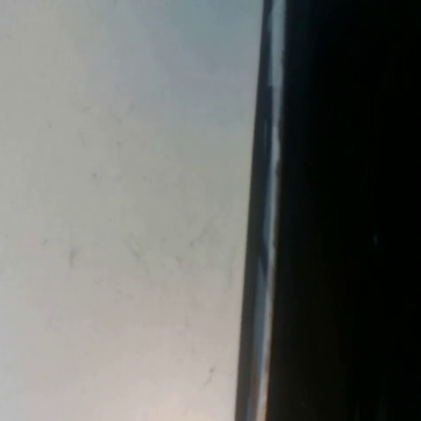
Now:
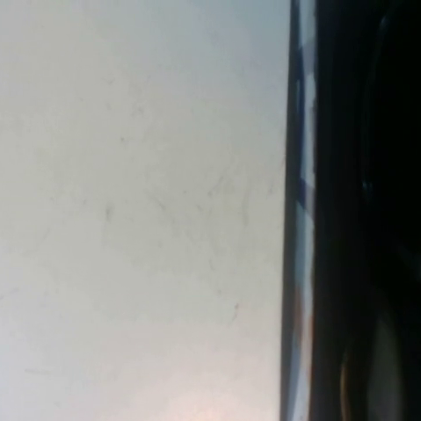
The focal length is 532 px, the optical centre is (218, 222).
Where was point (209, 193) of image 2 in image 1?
[191, 243]
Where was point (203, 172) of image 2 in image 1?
[186, 220]
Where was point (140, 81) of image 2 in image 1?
[121, 110]
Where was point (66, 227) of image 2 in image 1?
[24, 267]
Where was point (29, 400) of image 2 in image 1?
out of view
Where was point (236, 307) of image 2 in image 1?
[211, 370]
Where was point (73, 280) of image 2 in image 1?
[28, 326]
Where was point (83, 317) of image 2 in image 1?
[38, 368]
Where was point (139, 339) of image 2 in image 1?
[99, 396]
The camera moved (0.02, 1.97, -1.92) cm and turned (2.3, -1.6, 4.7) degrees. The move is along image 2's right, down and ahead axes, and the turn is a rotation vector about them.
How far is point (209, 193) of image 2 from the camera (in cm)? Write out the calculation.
Match in image 1: (191, 243)
Lens distortion: small
Corrected for the turn = (191, 243) rotated by (-2.3, 1.6, -4.7) degrees = (209, 266)
Shift in y = 266 - 193 = 73 px
Pixels from centre = 266 - 222 = 44 px
Depth = (focal length * move down - pixels from centre * move ahead) / shift = (532 * 1.97 - 44 * (-1.92)) / 73 = (1048.04 - (-84.48)) / 73 = 1132.52 / 73 = 15.5 cm
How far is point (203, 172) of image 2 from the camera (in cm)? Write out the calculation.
Match in image 1: (186, 220)
Lens distortion: small
Corrected for the turn = (186, 220) rotated by (-2.3, 1.6, -4.7) degrees = (202, 243)
Shift in y = 243 - 172 = 71 px
Pixels from centre = 243 - 222 = 21 px
Depth = (focal length * move down - pixels from centre * move ahead) / shift = (532 * 1.97 - 21 * (-1.92)) / 71 = (1048.04 - (-40.32)) / 71 = 1088.36 / 71 = 15.3 cm
